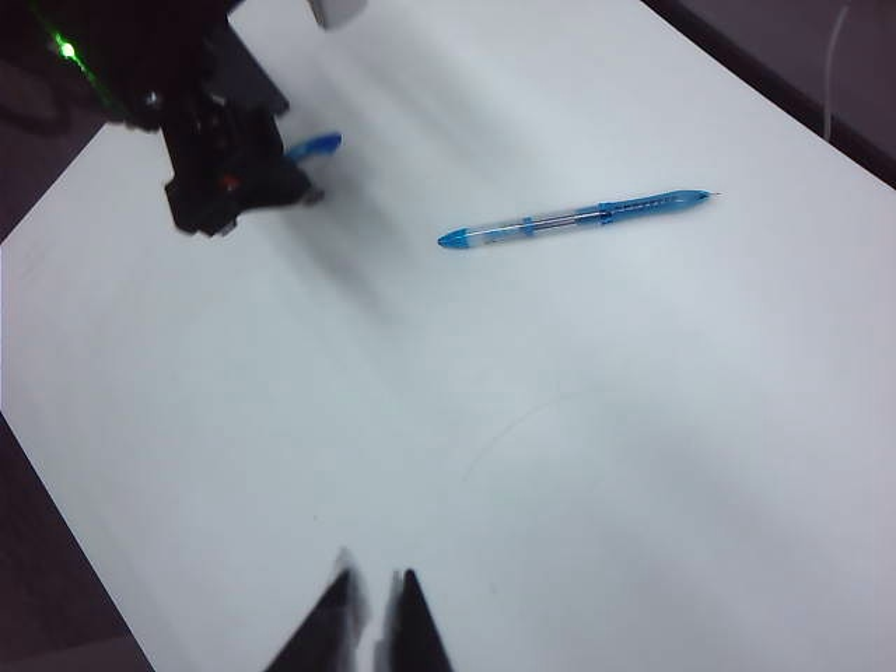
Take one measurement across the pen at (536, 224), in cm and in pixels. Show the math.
Real size ≈ 14.0 cm
Opposite edges: (438, 242), (710, 195)
Apparent size = √((710 − 438)² + (242 − 195)²) = 276 px
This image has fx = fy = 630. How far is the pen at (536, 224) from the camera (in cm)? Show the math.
Depth = focal length × real size ÷ apparent size = 630 × 14.0 ÷ 276 = 32.0 cm
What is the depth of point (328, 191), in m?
0.38
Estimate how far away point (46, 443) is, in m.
0.40
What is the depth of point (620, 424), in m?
0.31
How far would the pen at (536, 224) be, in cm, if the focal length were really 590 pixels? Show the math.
Depth = focal length × real size ÷ apparent size = 590 × 14.0 ÷ 276 = 29.9 cm
